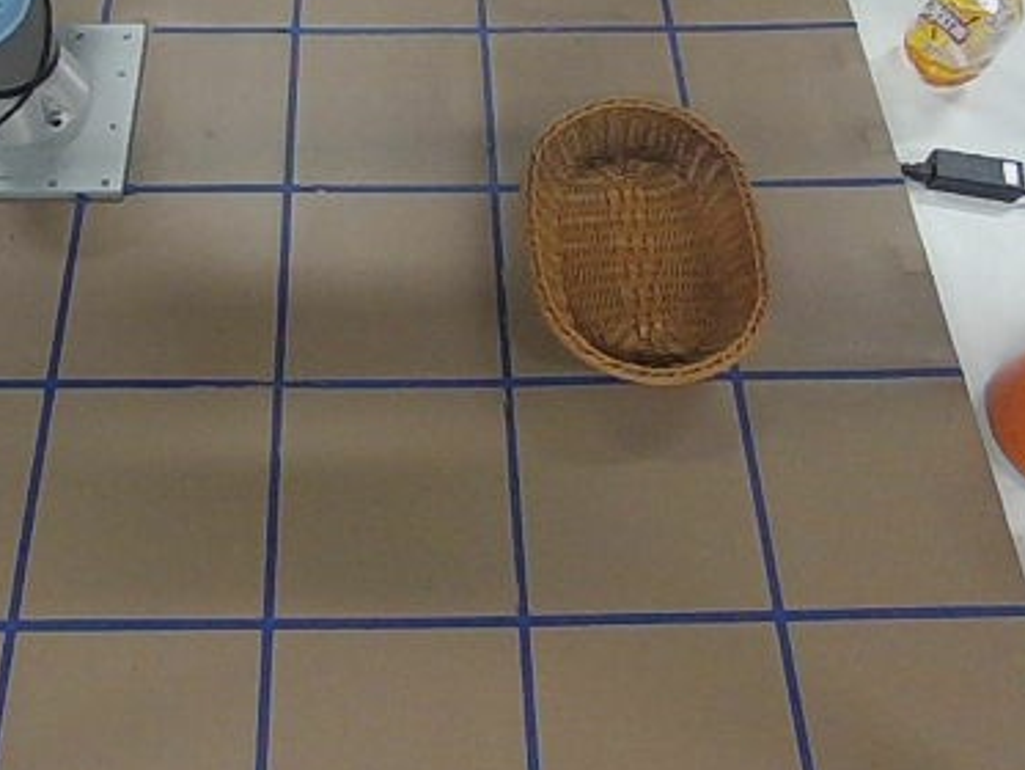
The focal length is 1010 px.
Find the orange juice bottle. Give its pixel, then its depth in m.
(968, 12), 1.263 m
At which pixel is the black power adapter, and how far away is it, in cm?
(993, 177), 124.6 cm
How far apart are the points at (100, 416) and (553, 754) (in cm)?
54.4
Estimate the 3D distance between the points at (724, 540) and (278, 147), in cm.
65.1
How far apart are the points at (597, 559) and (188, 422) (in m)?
0.432
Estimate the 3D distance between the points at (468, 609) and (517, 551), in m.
0.073
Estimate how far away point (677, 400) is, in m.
1.051
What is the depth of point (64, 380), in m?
1.066
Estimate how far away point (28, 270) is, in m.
1.132
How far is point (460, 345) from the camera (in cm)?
108.3
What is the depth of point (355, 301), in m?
1.112
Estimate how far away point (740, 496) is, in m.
1.001
